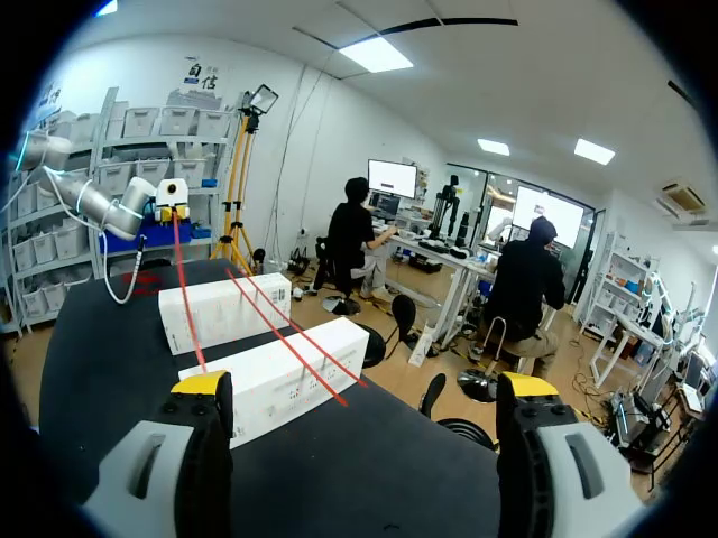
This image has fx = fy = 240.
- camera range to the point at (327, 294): 2.44 meters
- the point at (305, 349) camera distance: 0.30 meters
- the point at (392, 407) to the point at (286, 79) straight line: 3.04 meters
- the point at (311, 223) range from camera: 3.08 meters
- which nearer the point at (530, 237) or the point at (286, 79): The point at (530, 237)
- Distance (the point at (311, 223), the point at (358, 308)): 1.49 meters
